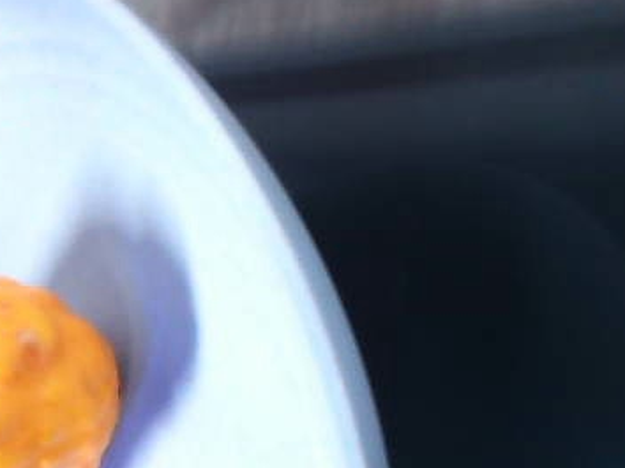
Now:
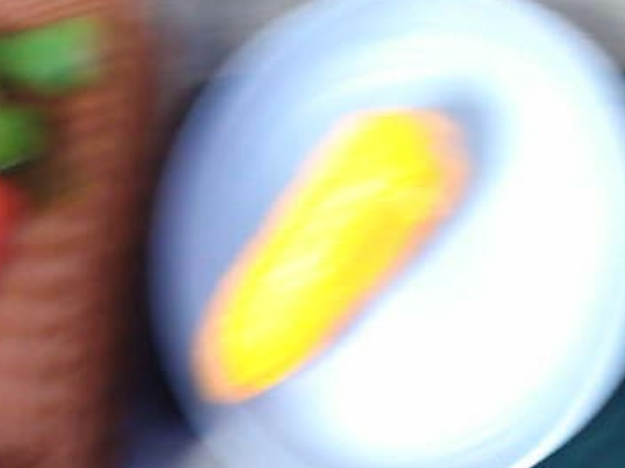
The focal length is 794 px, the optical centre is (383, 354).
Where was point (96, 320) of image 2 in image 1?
out of view
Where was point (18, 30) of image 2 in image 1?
out of view
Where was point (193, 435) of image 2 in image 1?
out of view
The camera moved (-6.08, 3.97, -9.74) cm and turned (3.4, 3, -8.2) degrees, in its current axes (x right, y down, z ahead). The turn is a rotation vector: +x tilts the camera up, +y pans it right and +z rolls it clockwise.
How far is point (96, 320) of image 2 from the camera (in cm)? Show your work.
Same point in image 1: out of view, so can't triangulate
Depth ≈ 32.6 cm
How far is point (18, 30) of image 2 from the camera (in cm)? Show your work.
Same point in image 1: out of view, so can't triangulate
Depth ≈ 40.3 cm
